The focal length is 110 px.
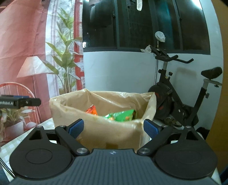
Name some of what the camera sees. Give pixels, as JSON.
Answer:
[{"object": "orange snack bag", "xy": [91, 110]}, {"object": "green snack bag", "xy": [121, 115]}]

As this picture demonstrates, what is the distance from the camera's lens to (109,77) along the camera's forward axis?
52.37 inches

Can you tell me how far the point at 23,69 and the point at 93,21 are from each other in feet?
4.065

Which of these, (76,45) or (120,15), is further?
(120,15)

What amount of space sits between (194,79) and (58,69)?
1416 mm

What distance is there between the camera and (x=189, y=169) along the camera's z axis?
3.2cm

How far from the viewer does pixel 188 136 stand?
69 mm

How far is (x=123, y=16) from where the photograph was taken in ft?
4.529

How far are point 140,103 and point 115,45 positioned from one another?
4.234 ft

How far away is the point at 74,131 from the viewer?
0.319ft

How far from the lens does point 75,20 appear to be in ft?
2.379

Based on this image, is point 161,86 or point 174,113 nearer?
point 174,113

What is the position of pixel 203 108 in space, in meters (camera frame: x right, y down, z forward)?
(1.046, 0.174, 0.896)

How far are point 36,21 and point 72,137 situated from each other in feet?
2.584

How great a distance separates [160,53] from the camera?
46.50 inches

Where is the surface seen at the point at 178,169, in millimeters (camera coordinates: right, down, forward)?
(32, 37, 35)

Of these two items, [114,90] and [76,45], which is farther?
[114,90]

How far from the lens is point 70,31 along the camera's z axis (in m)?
0.717
